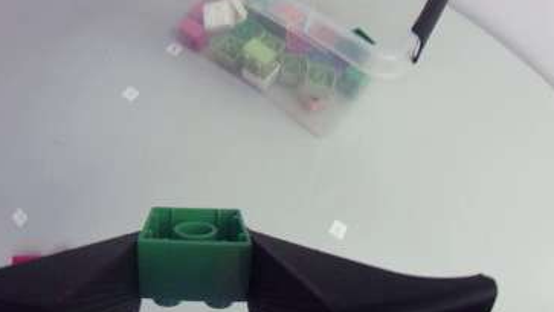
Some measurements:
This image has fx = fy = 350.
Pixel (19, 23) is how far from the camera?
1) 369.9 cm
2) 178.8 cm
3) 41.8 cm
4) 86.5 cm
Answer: 3) 41.8 cm
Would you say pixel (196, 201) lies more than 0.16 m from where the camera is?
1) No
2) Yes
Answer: 2) Yes
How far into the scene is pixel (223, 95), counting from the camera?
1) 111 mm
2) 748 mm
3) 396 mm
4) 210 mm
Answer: 3) 396 mm
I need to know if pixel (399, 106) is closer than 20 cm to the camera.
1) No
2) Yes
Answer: 1) No
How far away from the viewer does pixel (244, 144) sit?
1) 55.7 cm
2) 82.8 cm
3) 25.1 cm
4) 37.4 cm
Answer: 4) 37.4 cm
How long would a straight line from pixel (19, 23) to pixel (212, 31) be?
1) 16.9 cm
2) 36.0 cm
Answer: 2) 36.0 cm
